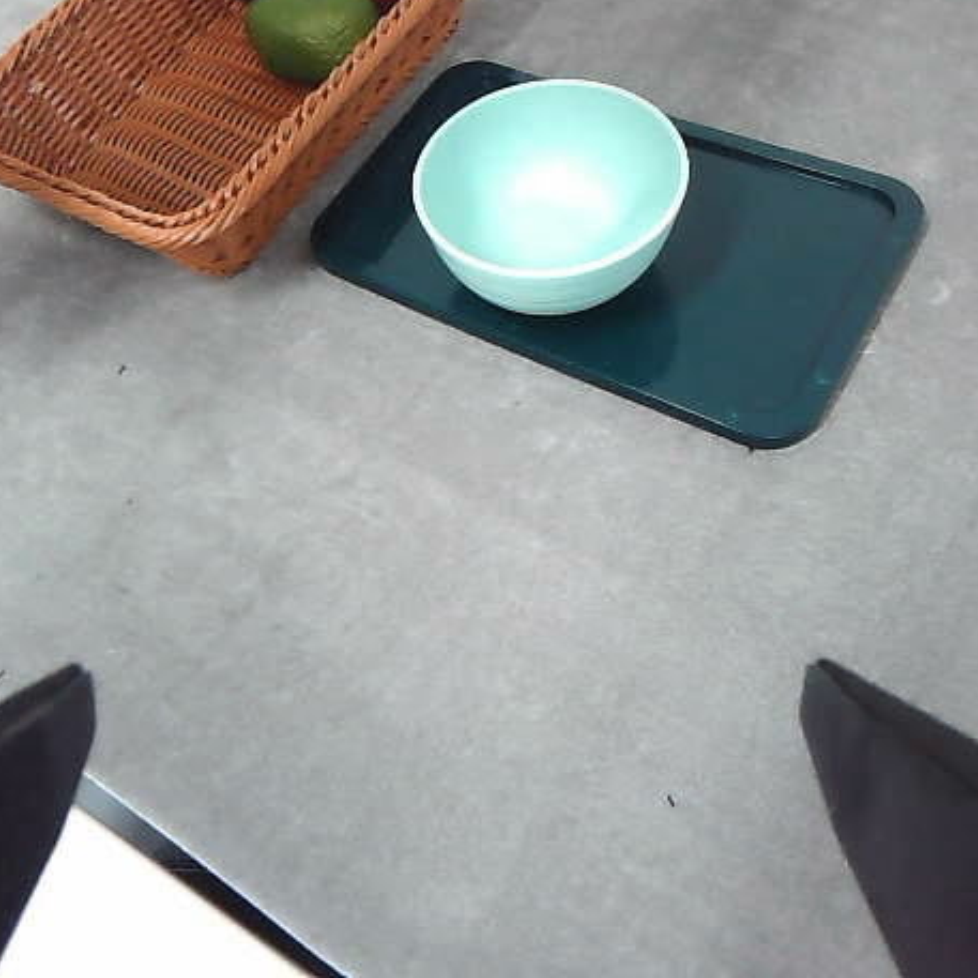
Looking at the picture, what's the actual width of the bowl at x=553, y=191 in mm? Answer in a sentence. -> The bowl at x=553, y=191 has a width of 122 millimetres.
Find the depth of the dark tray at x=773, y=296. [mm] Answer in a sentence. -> The estimated depth of the dark tray at x=773, y=296 from the camera is 442 millimetres.
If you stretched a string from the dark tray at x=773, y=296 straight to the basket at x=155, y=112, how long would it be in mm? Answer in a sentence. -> The Euclidean distance from the dark tray at x=773, y=296 to the basket at x=155, y=112 measures 359 millimetres.
